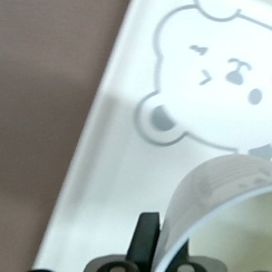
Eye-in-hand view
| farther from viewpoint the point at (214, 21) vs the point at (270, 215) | The point at (214, 21) |
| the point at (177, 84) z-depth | 10 inches |
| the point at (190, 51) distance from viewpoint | 9 inches |
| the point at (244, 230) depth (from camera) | 7 inches |
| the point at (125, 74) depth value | 10 inches |
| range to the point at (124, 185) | 10 inches |
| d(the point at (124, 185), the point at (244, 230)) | 3 inches |
